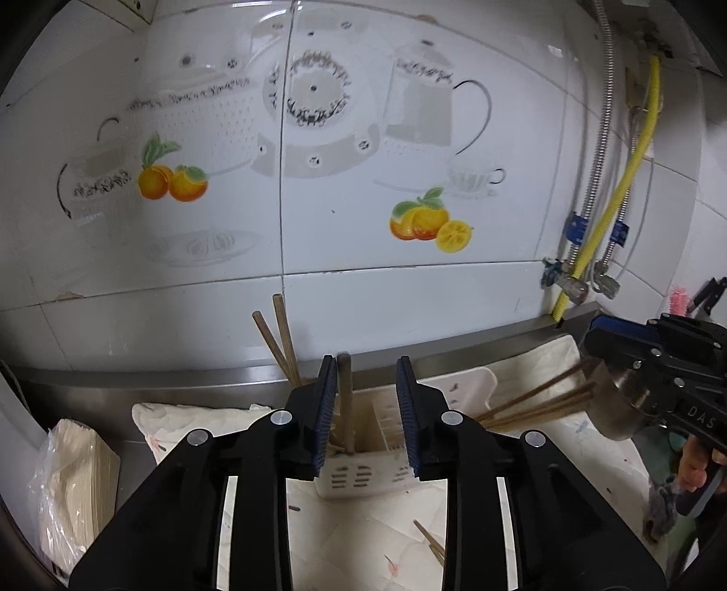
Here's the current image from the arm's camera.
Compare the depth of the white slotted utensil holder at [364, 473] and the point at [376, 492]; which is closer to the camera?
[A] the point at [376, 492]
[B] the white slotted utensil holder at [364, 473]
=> B
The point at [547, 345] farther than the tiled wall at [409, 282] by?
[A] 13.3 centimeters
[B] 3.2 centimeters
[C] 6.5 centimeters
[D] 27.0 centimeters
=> A
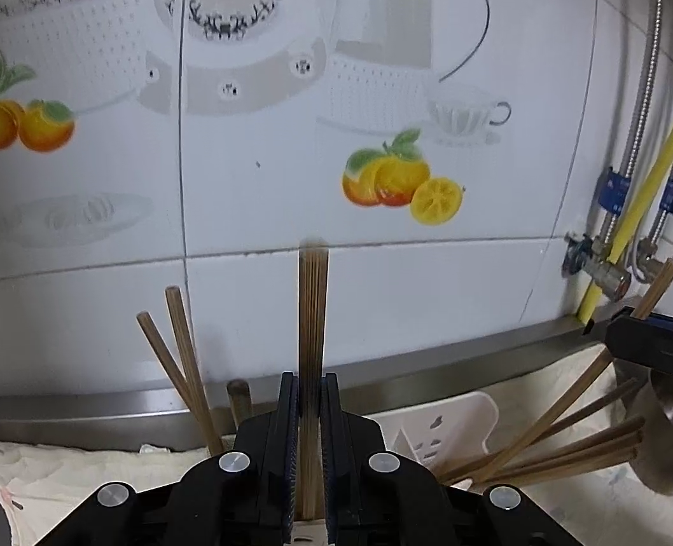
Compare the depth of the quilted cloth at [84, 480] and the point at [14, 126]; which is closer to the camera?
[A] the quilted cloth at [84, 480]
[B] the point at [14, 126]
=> B
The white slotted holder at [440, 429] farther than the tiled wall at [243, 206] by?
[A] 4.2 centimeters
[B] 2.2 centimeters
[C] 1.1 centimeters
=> A
